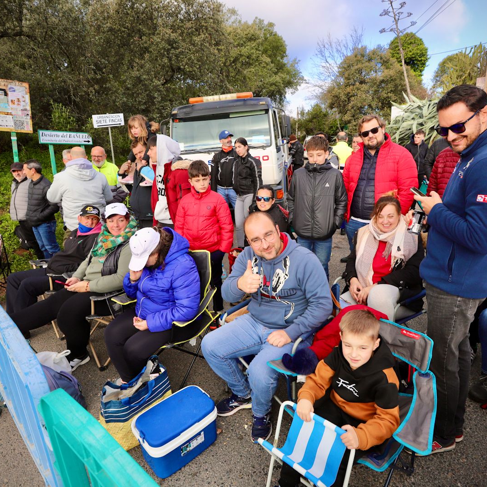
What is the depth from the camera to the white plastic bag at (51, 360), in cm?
270.9
